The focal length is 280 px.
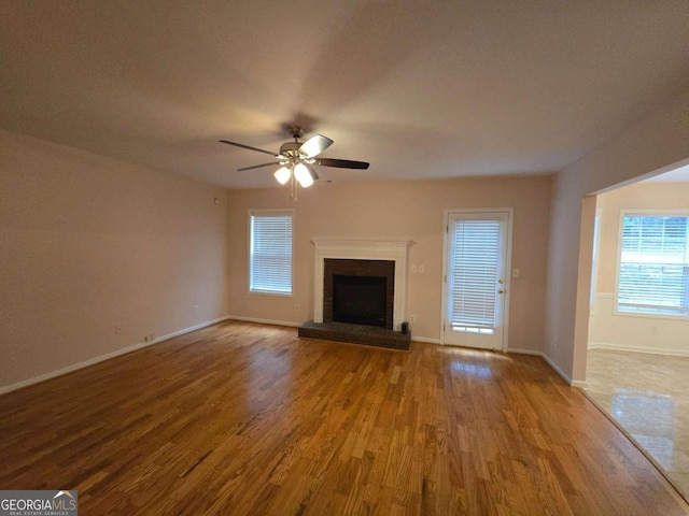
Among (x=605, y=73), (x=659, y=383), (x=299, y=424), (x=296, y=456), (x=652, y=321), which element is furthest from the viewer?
(x=652, y=321)

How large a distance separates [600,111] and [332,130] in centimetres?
200

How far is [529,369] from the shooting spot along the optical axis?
359cm

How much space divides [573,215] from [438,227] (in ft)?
5.30

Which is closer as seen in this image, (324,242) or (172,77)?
(172,77)

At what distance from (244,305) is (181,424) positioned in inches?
128

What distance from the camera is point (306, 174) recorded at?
2.42 meters

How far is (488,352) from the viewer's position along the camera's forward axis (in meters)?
4.16

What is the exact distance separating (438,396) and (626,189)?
415 cm

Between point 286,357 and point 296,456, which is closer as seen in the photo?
point 296,456

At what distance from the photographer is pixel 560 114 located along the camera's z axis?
2.11 meters

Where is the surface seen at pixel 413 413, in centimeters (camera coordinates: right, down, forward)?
(63, 141, 258)

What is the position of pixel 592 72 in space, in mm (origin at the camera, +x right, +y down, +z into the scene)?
(1396, -1045, 1598)

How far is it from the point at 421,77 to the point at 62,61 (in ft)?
6.78

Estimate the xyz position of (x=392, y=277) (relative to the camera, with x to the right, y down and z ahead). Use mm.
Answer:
(774, 322, 4590)

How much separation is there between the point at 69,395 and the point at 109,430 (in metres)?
0.95

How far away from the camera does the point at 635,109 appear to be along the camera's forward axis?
2006mm

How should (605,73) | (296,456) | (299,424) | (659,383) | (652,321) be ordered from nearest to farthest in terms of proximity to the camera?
1. (605,73)
2. (296,456)
3. (299,424)
4. (659,383)
5. (652,321)

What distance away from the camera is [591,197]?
120 inches

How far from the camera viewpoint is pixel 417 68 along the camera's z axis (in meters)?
1.58

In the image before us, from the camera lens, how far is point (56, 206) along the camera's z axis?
3066 millimetres

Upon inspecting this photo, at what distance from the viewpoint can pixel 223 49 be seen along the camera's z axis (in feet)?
4.88

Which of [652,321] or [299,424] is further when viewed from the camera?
[652,321]
